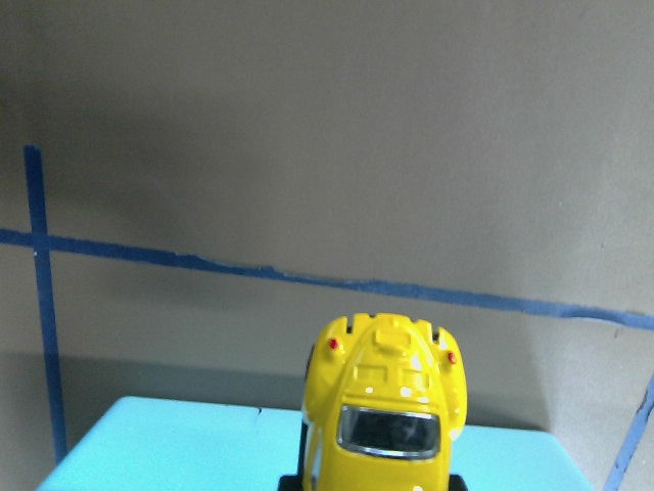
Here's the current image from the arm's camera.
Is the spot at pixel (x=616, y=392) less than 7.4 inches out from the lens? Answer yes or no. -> no
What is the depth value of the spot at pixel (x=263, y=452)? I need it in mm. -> 276 millimetres
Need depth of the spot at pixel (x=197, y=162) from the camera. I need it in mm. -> 267 millimetres
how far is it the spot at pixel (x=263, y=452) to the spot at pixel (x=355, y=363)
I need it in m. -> 0.177 metres
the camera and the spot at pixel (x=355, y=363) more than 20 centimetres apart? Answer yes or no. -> no
